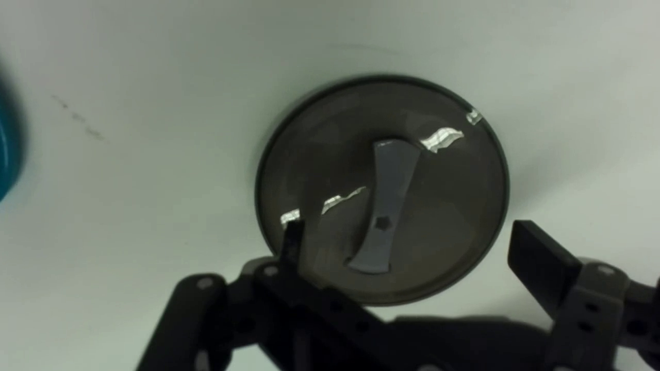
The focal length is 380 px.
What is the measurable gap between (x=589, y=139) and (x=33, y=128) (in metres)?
0.240

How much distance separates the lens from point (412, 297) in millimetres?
191

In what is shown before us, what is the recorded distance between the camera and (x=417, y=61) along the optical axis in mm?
151

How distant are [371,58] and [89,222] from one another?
154mm

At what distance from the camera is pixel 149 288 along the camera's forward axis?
0.655ft

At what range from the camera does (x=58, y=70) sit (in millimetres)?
155

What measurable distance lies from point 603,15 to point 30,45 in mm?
223

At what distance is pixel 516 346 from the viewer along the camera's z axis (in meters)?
0.087

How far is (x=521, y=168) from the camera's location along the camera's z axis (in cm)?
16.9

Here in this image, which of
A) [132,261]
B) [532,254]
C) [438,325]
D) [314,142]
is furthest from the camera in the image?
[132,261]

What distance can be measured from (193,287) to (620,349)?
235mm

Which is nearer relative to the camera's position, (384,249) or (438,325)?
(438,325)

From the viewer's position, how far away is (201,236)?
0.186 meters

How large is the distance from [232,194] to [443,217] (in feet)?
0.320

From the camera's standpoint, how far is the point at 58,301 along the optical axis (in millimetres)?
204

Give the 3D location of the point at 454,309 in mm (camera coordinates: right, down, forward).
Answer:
(65, 66, 202)

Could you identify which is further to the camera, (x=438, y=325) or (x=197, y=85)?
(x=197, y=85)

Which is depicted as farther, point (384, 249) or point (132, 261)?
point (132, 261)

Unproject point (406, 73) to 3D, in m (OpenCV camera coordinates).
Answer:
(0.030, -0.046, 0.153)

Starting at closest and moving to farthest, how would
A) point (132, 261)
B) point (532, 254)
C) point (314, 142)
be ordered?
1. point (532, 254)
2. point (314, 142)
3. point (132, 261)

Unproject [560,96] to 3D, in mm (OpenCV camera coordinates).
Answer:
(94, -37, 156)

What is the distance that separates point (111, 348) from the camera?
21.8 centimetres

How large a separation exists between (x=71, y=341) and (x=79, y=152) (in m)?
0.120
